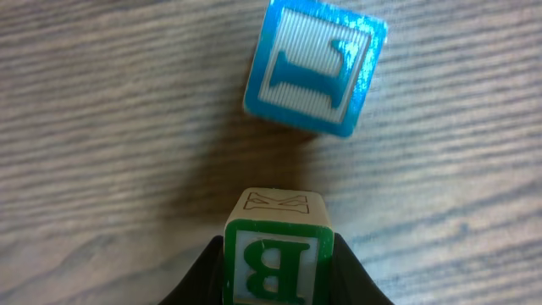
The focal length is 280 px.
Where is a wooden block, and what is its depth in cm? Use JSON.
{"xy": [279, 232], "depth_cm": 7.4}
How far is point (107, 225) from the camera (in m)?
0.11
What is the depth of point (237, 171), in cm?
10.6
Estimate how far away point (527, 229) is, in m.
0.10
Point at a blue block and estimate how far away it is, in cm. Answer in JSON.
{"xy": [320, 42], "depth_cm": 6.6}
